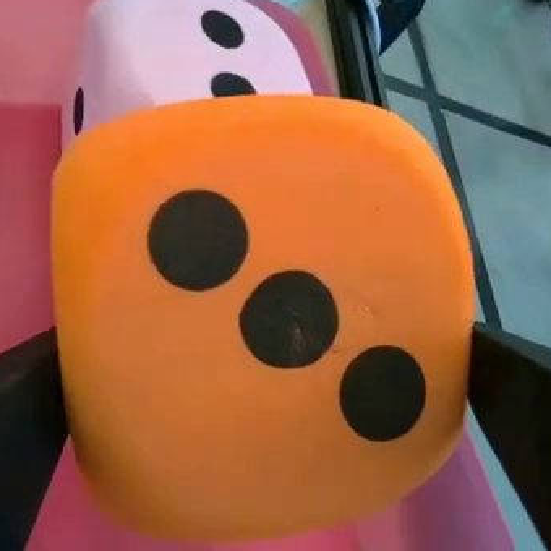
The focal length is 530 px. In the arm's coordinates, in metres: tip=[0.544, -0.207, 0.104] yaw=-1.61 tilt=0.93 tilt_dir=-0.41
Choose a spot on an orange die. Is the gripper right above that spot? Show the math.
Orange die: at (263, 308)
Going straight down, the gripper lands at: (278, 347)
Error right in the picture ~ -0.016 m
Error up in the picture ~ -0.002 m
Picture right, in the arm's axes = (cos(yaw), sin(yaw)) = (cos(-1.61), sin(-1.61)) = (-0.039, -0.999)
Picture up, in the arm's axes = (-sin(yaw), cos(yaw)) = (0.999, -0.039)
Move = error right * picture right + error up * picture up = -0.016 * (-0.039, -0.999) + (-0.002) * (0.999, -0.039) = (-0.001, 0.016) m
Goal = tip + move = (0.544, -0.207) + (-0.001, 0.016) = (0.543, -0.191) m
Distance to move = sqrt((-0.001)**2 + 0.016**2) = 0.016 m
Lined up (within 0.02 m)? 0.016 < 0.02, so yes
